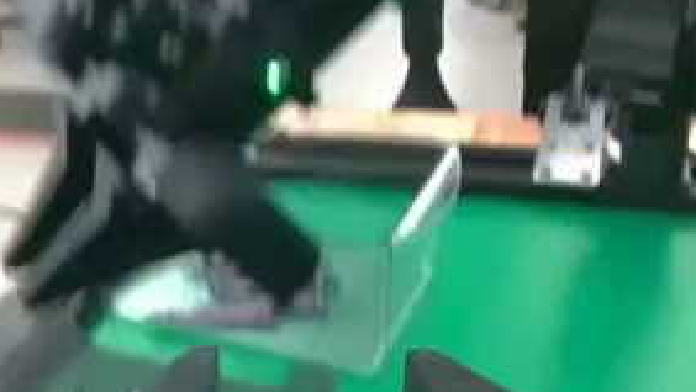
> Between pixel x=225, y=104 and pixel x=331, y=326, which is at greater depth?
pixel x=331, y=326
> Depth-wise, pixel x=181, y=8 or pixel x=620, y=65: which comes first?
pixel x=181, y=8
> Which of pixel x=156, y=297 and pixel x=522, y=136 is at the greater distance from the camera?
pixel x=522, y=136
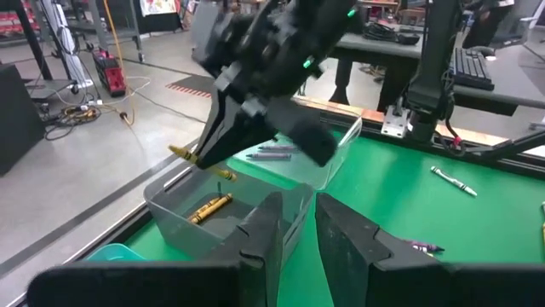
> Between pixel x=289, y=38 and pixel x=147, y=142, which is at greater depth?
pixel x=147, y=142
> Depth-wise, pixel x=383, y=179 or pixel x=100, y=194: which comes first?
pixel x=383, y=179
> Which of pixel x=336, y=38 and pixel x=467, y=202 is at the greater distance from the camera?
pixel x=467, y=202
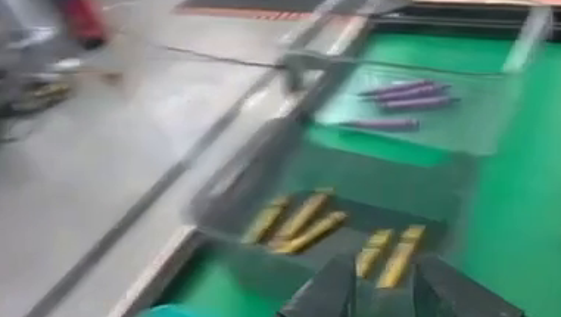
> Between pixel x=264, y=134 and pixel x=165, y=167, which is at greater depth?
pixel x=165, y=167
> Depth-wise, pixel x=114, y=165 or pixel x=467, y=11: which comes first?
pixel x=467, y=11
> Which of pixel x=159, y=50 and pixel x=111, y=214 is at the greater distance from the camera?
pixel x=159, y=50
